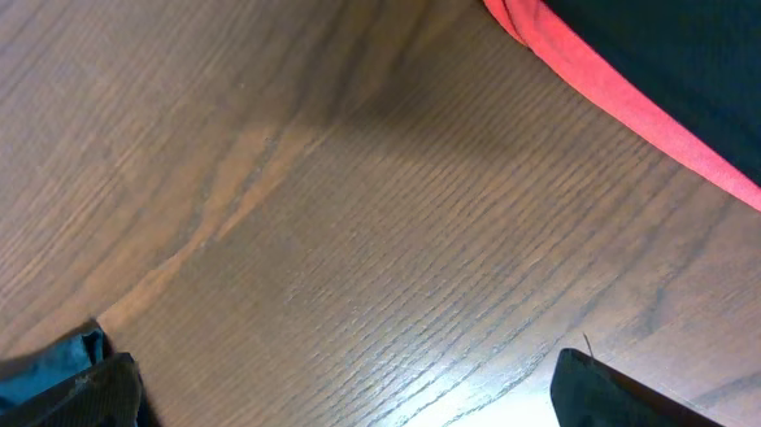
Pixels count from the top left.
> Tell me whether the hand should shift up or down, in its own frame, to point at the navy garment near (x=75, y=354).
down
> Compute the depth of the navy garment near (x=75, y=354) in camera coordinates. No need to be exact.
294 mm
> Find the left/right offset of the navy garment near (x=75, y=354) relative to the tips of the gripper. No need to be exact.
188 mm to the left
